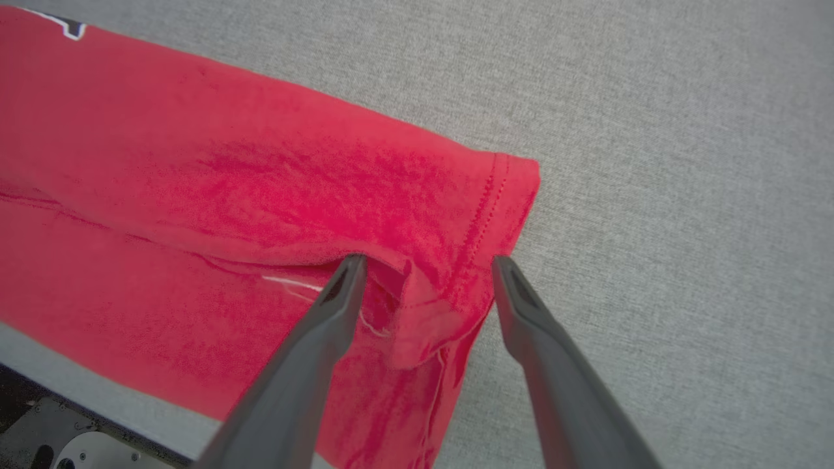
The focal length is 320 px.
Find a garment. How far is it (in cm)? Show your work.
Pixel: (201, 180)
Opposite edges: (171, 401), (274, 80)
Size in pixels = √((274 - 171)² + (401 - 80)²) = 337 px
Actual size ≈ 14.3 cm
Depth = focal length · actual size / size in pixels = 320 · 14.3 / 337 = 13.6 cm
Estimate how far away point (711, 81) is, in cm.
14.9
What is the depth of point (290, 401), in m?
0.061
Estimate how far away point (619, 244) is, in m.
0.138
